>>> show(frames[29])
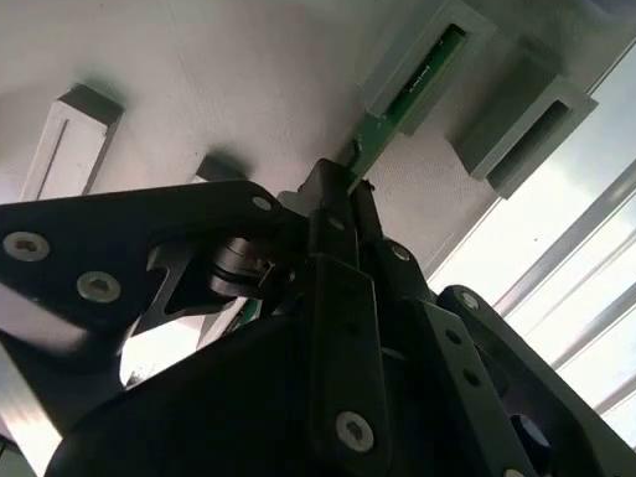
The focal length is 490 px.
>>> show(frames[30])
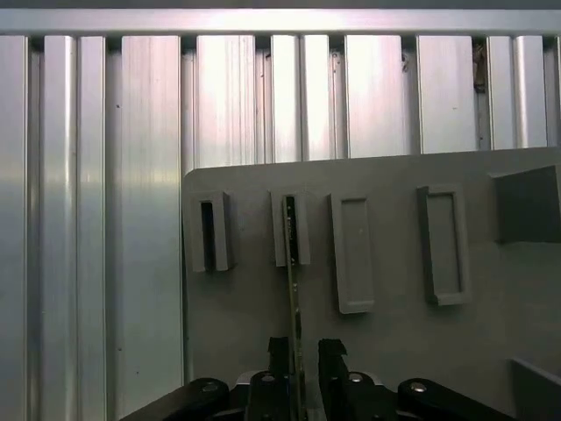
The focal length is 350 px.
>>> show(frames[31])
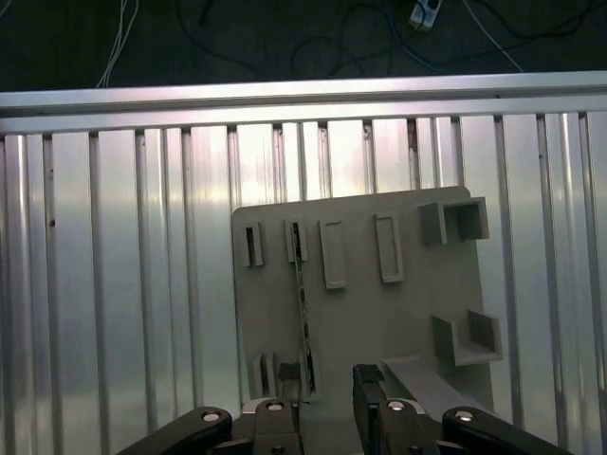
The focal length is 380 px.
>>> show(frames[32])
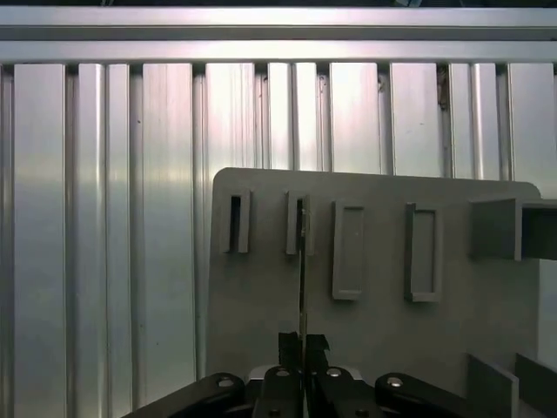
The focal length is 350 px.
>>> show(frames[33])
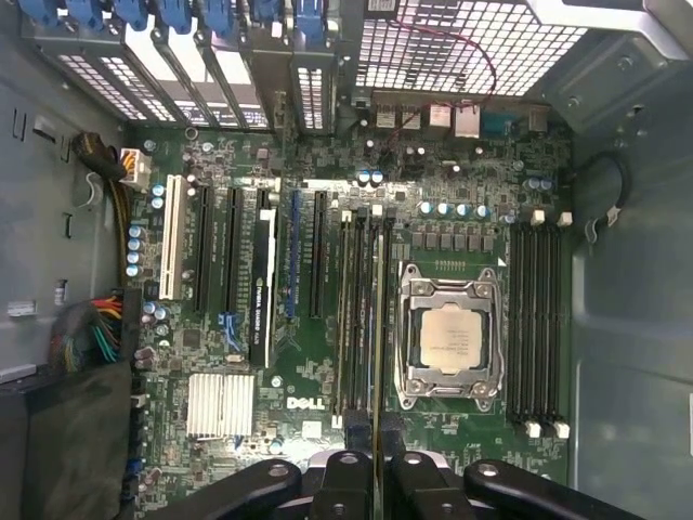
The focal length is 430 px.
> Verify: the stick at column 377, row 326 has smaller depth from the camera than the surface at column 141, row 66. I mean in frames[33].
no
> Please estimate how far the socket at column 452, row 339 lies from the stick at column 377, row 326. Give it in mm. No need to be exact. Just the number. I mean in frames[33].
54
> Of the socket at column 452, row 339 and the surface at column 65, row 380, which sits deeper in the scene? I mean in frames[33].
socket at column 452, row 339
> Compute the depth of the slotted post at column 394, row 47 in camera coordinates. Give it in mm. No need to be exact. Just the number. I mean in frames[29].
133
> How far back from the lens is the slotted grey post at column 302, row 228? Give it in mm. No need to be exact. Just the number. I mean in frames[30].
156
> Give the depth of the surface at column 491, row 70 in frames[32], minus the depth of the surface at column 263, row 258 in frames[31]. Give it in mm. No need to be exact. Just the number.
-81
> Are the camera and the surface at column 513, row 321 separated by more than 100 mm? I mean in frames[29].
yes
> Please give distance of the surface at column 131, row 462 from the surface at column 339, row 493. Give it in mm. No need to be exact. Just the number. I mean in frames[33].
257
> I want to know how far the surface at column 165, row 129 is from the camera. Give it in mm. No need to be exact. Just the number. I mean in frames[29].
159
